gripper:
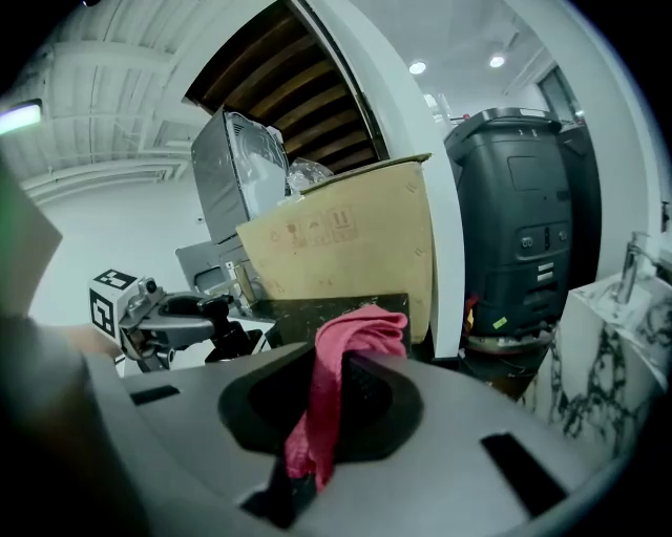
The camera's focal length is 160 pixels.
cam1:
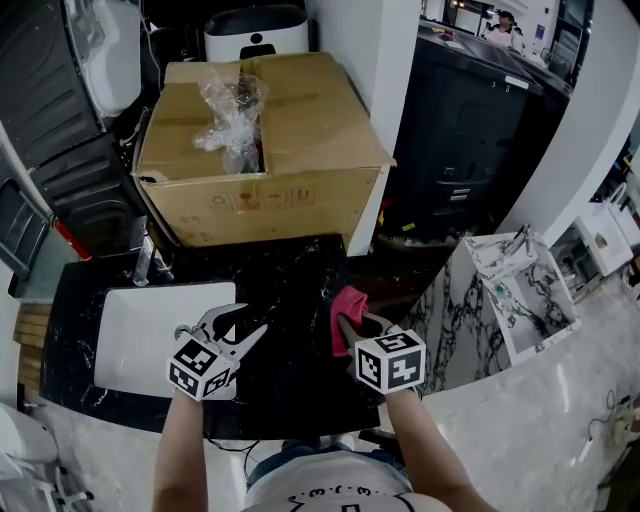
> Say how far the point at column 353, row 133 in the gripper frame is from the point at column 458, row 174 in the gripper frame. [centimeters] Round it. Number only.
153
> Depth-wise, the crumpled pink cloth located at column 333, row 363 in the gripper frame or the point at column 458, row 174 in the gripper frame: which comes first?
crumpled pink cloth located at column 333, row 363 in the gripper frame
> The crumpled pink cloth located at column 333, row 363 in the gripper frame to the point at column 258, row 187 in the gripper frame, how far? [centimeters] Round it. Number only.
97
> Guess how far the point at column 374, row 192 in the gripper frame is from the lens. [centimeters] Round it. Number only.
26
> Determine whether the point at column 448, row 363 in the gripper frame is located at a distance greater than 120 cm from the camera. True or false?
false
